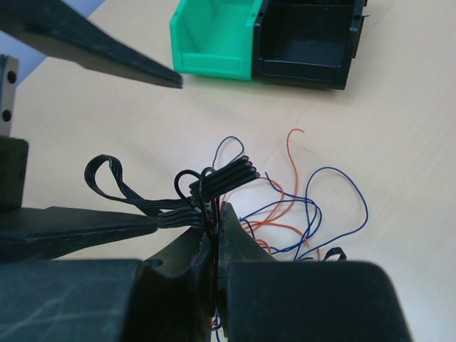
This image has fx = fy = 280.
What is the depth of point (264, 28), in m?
0.351
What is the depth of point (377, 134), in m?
0.333
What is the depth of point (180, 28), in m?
0.391
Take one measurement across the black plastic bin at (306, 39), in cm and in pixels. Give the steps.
Physical span ≈ 12.1 cm
Edges: (254, 33), (357, 45)
Span in pixels = √((357 − 254)² + (45 − 33)²) = 104 px
